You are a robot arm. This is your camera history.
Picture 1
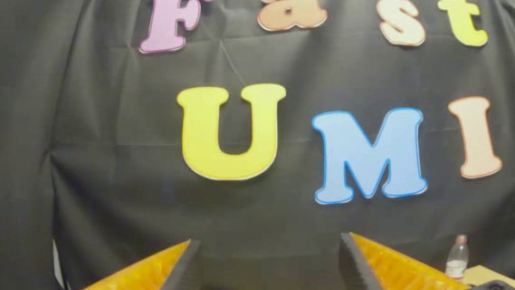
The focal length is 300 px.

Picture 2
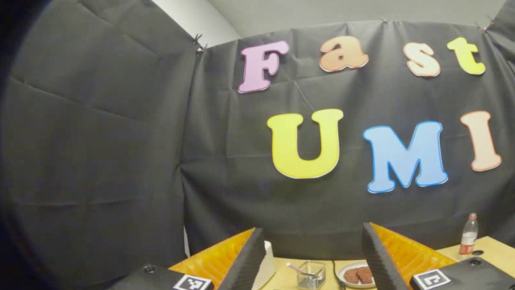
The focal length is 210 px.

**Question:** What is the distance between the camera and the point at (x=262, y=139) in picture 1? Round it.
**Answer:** That's 89 cm.

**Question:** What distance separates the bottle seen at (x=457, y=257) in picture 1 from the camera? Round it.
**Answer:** Approximately 62 cm.

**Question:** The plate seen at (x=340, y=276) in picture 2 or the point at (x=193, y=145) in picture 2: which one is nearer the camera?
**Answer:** The plate seen at (x=340, y=276) in picture 2 sits closer.

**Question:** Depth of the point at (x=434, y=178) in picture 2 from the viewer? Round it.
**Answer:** Roughly 64 cm from the viewpoint.

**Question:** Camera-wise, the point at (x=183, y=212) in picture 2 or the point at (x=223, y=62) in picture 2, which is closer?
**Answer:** The point at (x=183, y=212) in picture 2 is nearer.

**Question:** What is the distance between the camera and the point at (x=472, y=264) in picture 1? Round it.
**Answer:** Roughly 76 cm.

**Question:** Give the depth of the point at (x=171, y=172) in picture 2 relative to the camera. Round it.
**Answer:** 103 cm from the camera.

